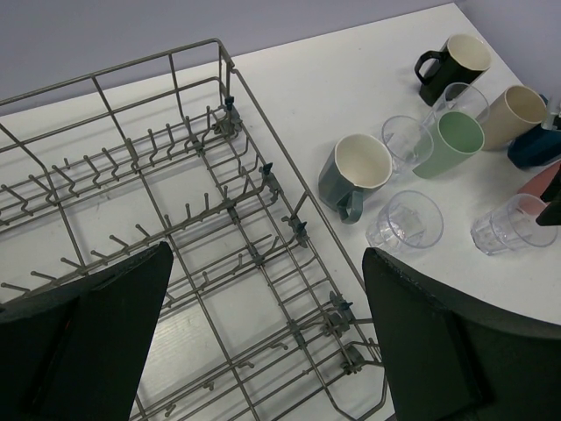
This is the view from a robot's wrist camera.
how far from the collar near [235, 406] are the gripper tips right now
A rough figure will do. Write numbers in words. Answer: No collar visible.
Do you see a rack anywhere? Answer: Yes.
